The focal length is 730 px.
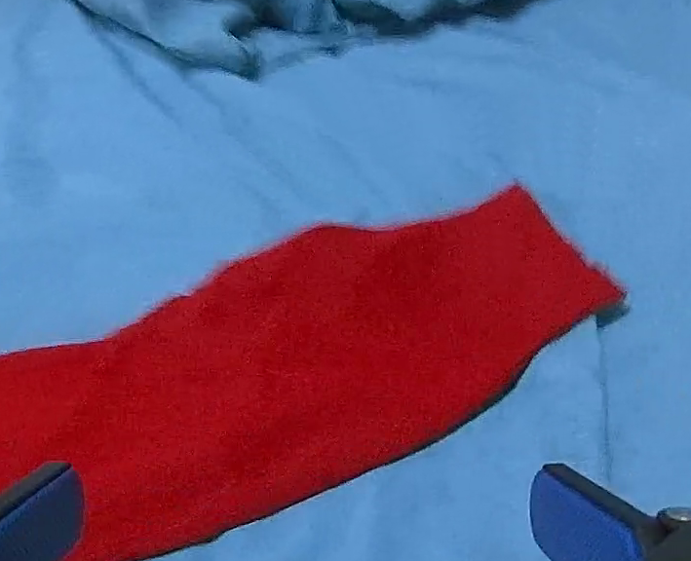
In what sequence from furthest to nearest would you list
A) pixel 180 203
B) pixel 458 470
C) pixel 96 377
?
1. pixel 180 203
2. pixel 96 377
3. pixel 458 470

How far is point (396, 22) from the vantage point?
417 millimetres

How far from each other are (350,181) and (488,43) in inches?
5.33

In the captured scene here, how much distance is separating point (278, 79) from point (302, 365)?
0.669 feet

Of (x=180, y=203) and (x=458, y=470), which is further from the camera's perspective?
(x=180, y=203)

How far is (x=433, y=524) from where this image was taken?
0.702ft

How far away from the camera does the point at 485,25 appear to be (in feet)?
1.350

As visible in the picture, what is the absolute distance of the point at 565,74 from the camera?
364mm

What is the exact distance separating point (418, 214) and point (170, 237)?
0.386ft

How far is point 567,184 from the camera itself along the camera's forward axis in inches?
12.02

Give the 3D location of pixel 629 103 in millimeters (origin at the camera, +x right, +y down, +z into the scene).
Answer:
(143, -90, 339)

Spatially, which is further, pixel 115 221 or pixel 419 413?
pixel 115 221

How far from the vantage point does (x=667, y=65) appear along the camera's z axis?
36.0cm

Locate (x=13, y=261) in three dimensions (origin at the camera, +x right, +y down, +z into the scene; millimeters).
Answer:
(-176, -12, 356)

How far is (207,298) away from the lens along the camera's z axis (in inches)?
11.69

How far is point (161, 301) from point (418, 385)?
4.85 inches

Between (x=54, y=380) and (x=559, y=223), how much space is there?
0.726 feet

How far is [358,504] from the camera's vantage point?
225mm

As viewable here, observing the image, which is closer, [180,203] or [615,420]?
[615,420]

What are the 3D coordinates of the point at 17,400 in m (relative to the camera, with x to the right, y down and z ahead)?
(-0.139, 0.050, 0.283)

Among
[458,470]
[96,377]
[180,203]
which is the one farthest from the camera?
[180,203]

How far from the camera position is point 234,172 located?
1.174 feet
